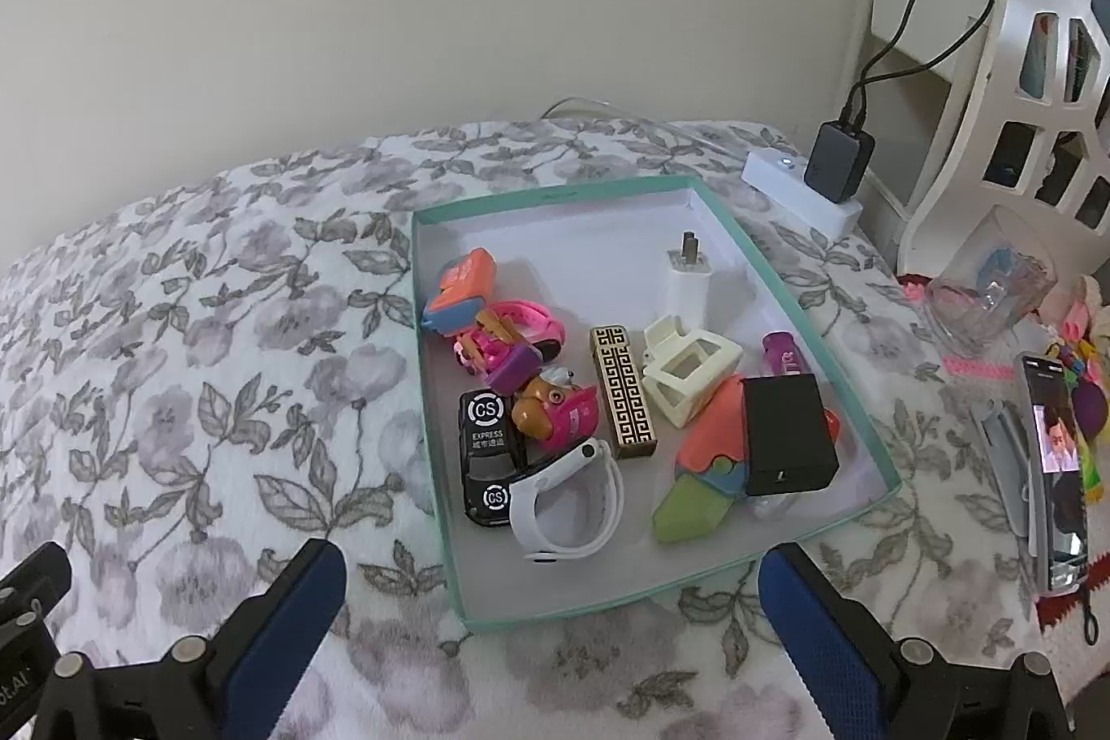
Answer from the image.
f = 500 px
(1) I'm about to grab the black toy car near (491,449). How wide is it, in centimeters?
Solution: approx. 3.2 cm
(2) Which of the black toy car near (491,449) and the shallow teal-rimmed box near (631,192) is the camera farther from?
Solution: the shallow teal-rimmed box
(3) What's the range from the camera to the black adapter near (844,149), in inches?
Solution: approx. 12.9 in
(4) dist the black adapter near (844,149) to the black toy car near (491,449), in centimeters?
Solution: approx. 37.2 cm
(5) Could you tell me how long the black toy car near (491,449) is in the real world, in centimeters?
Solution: approx. 6.8 cm
